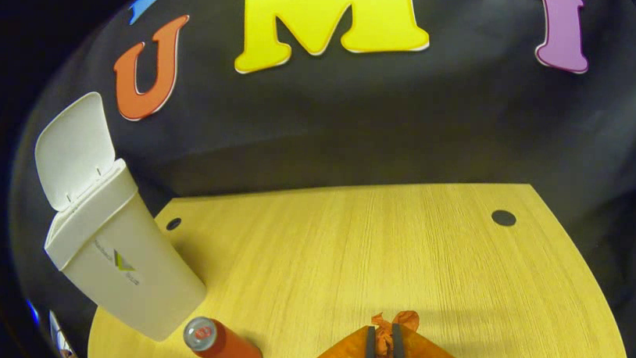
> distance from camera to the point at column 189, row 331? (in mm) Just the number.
224
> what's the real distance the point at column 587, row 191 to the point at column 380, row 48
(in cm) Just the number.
66.2
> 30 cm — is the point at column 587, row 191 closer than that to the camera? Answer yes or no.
No.
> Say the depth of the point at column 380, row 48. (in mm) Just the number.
384
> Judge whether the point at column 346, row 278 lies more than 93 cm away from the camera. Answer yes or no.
No.
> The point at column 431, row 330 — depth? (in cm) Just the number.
25.3
